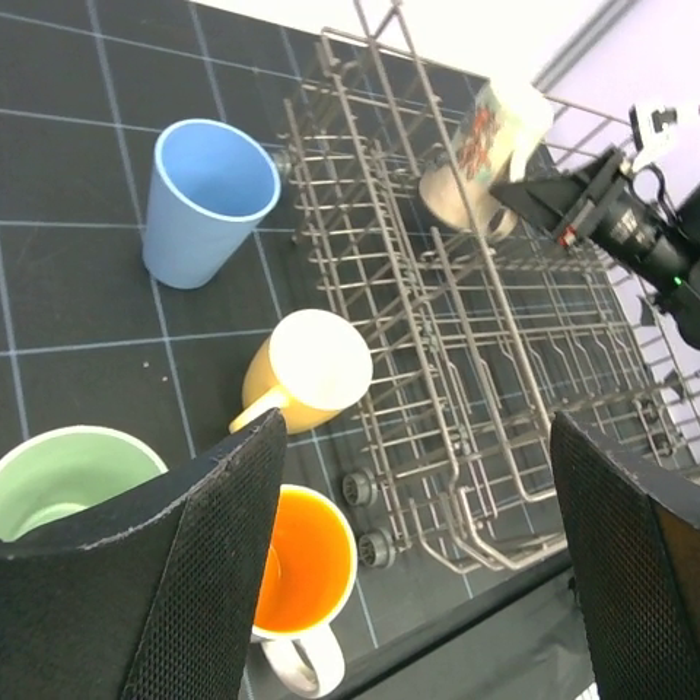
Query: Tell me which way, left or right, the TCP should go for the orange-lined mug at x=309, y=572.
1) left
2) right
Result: 1
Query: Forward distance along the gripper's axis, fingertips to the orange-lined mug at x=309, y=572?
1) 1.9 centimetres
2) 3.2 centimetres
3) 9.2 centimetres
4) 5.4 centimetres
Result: 4
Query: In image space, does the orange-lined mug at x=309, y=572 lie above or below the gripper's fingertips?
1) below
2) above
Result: 1
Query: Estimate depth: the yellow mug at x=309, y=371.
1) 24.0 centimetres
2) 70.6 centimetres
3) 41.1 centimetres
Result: 3
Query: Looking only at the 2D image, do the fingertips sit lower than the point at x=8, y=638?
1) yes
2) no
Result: 2
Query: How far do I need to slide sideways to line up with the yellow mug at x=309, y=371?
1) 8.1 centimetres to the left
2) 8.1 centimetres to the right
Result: 1
